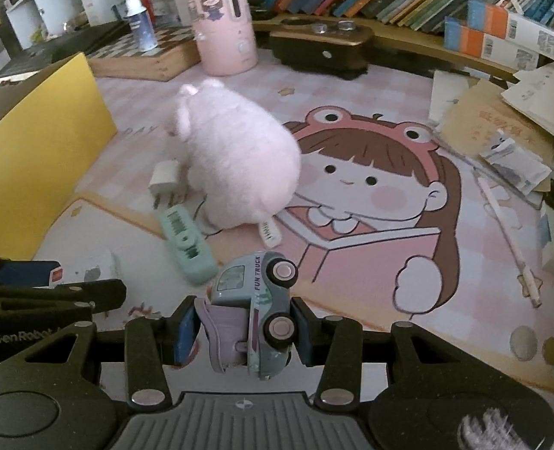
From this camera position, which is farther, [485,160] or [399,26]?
[399,26]

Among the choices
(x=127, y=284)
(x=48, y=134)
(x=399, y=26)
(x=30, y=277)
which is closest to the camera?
(x=30, y=277)

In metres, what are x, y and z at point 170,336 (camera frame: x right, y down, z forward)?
(-0.032, 0.034, 0.091)

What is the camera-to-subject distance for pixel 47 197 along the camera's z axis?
0.846ft

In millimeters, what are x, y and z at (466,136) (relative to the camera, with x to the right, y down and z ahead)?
(192, -88, 274)

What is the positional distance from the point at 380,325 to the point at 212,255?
0.116m

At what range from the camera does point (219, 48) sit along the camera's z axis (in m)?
0.387

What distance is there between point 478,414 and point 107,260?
0.678 feet

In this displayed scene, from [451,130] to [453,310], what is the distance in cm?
18.9

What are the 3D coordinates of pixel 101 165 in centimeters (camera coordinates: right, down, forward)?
(-19.5, -6.7, 31.7)

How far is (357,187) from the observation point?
0.834 ft

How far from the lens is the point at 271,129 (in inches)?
7.98

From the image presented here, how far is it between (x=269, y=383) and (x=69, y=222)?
0.785ft

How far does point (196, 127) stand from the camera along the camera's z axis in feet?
0.617

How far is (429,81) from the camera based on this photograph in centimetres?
36.5

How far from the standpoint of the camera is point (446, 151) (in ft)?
0.898

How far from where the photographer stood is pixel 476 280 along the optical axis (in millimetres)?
189

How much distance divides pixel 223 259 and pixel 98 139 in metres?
0.237

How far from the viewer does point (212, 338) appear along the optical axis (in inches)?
4.69

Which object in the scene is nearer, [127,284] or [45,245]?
[127,284]

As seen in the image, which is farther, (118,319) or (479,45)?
(479,45)

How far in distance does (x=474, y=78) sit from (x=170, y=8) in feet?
2.299

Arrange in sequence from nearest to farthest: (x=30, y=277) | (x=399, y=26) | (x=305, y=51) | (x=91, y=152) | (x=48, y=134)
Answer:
(x=30, y=277) → (x=48, y=134) → (x=91, y=152) → (x=305, y=51) → (x=399, y=26)
